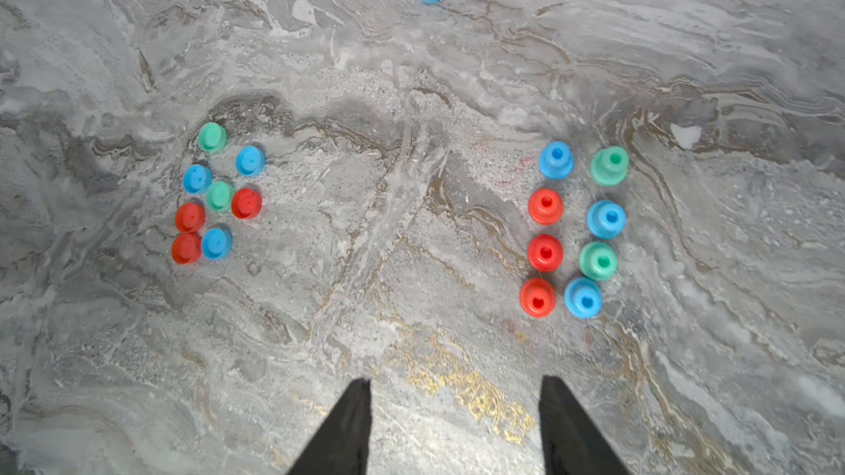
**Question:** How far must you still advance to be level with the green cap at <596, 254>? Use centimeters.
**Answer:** 14.4 cm

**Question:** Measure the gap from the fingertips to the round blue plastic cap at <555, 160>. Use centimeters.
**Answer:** 19.7 cm

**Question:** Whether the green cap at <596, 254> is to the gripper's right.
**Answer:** yep

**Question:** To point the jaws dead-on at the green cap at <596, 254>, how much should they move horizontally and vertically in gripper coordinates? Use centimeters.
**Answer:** 9.0 cm to the right, then 6.3 cm down

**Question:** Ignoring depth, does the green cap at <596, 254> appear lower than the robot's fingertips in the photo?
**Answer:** nope

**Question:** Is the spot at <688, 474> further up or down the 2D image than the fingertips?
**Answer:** down

